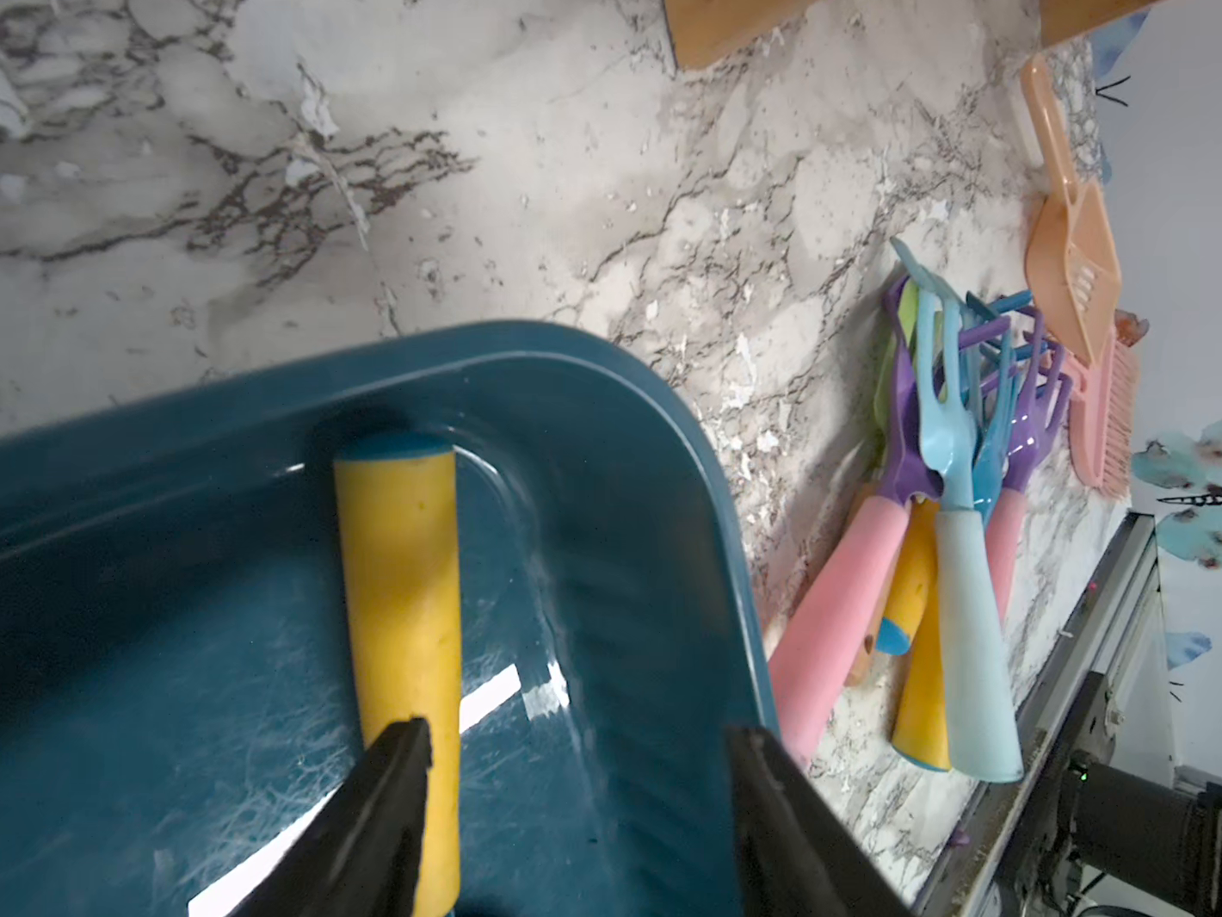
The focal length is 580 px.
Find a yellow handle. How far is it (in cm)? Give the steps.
Location: (397, 480)
Endpoints: (355, 684), (460, 680)
Apparent size = √((460 − 355)² + (684 − 680)²) = 105 px
Physical size ≈ 2.2 cm
Depth = focal length × physical size / apparent size = 580 × 2.2 / 105 = 12.2 cm
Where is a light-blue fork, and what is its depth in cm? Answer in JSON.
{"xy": [971, 623], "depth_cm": 24.9}
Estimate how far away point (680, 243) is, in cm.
19.9
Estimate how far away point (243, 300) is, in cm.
12.4
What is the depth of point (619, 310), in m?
0.184
